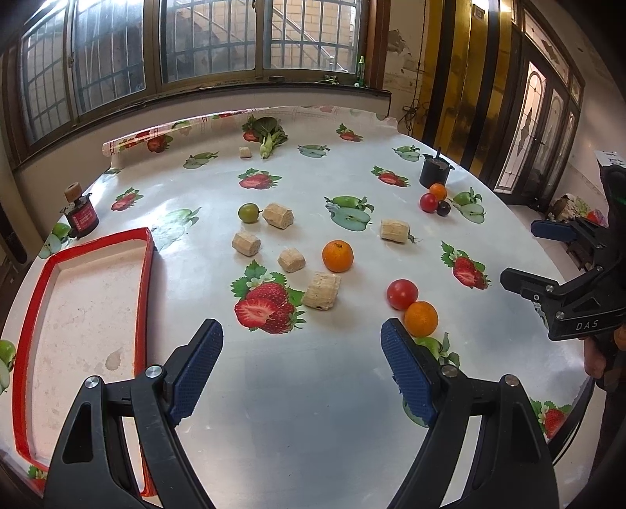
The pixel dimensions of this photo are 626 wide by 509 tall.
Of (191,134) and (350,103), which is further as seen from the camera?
(350,103)

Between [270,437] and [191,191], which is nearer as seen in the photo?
[270,437]

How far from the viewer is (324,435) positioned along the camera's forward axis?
145 millimetres

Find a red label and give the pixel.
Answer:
(81, 215)

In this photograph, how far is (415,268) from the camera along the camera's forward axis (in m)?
0.27

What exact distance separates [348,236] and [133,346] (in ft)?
0.92

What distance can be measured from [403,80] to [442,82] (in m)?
0.25

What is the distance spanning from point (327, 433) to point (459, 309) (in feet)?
0.64

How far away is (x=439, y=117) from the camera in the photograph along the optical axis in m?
1.09

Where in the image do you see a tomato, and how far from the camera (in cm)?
(402, 294), 21.6 cm

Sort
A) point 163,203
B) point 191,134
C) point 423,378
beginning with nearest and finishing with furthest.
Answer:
point 423,378 → point 163,203 → point 191,134

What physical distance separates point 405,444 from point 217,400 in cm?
15.5

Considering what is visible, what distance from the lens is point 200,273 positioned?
0.25 m

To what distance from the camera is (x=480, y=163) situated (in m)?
1.19

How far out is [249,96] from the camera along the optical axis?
3.512 feet

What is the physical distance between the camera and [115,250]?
26.0cm

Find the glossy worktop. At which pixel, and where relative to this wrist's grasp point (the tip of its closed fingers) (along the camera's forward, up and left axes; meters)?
[313, 411], offset (0.029, -0.085, -0.010)

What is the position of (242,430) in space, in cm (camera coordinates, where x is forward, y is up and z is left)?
(14.4, -13.2, 4.4)

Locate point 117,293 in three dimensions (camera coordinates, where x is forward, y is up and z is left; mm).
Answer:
(221, -42, 214)

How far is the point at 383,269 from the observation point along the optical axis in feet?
0.88
